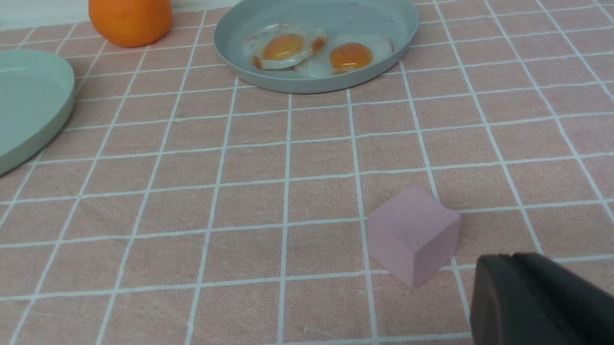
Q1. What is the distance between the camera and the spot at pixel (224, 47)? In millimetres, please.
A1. about 464 millimetres

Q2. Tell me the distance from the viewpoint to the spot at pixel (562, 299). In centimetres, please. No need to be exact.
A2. about 9 centimetres

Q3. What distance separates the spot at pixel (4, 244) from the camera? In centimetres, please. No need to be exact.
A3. about 32 centimetres

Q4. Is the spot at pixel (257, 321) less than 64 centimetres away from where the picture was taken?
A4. yep

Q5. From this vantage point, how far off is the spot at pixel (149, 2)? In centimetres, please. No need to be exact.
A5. about 48 centimetres

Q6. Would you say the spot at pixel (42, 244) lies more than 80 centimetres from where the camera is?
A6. nope

